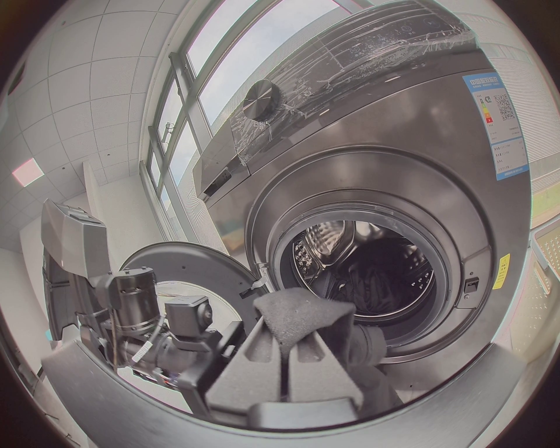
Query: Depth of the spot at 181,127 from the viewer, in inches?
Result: 58.7 in.
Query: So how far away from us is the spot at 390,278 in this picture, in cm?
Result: 34.4 cm.
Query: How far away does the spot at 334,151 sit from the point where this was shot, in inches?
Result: 6.2 in.
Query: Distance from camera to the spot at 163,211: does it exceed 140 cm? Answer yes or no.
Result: Yes.
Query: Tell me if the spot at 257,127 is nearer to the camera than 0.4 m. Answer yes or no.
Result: Yes.
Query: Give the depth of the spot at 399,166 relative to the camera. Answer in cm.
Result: 12.6 cm.
